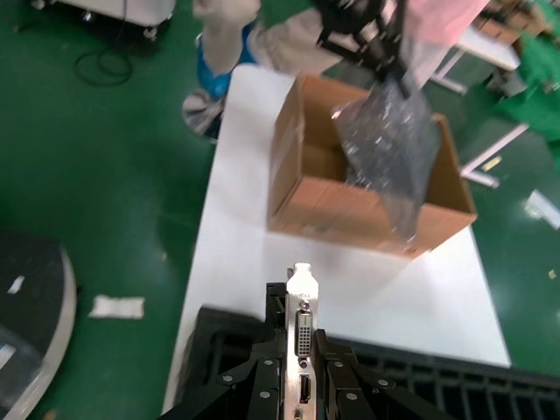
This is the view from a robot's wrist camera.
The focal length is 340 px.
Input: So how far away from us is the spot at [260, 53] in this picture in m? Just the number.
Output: 1.25
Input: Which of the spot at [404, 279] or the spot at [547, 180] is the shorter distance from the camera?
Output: spot at [404, 279]
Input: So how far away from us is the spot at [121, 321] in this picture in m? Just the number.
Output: 1.07
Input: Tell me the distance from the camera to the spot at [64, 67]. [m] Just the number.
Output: 1.51
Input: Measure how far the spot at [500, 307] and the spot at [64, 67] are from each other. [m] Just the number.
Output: 2.31
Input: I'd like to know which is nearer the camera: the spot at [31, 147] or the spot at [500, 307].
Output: spot at [31, 147]
